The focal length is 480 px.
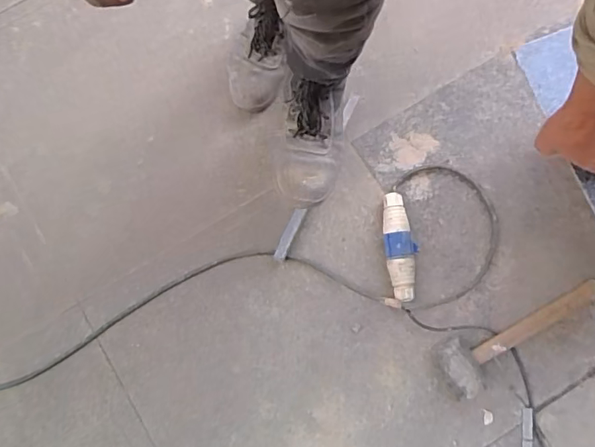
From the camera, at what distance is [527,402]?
86.7cm

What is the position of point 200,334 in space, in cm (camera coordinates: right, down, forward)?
(-18.1, 20.8, 88.8)

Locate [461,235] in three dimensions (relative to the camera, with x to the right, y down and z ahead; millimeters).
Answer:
(315, 23, 929)

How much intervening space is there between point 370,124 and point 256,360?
0.510m

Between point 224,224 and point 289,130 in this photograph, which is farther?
point 224,224

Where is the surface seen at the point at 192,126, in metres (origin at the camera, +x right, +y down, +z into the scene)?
(-0.213, -0.197, 0.973)

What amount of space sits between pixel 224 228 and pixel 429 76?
516 millimetres

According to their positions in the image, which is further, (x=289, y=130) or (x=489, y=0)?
(x=489, y=0)

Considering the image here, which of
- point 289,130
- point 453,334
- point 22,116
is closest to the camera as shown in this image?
point 289,130

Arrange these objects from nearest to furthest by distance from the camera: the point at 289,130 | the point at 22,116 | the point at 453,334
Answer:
the point at 289,130, the point at 453,334, the point at 22,116

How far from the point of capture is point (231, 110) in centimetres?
97.5

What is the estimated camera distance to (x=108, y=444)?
0.854 m

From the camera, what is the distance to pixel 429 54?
39.40 inches

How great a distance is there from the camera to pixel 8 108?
952 mm

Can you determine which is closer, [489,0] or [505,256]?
[505,256]

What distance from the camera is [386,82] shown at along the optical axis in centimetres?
99.5

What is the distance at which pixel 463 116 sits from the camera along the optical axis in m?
0.975

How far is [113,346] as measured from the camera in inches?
34.77

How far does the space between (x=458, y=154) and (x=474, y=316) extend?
317mm

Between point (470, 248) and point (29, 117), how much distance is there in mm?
904

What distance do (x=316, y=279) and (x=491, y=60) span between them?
0.575m

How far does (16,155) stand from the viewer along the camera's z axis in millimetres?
940

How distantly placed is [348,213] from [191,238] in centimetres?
30.7
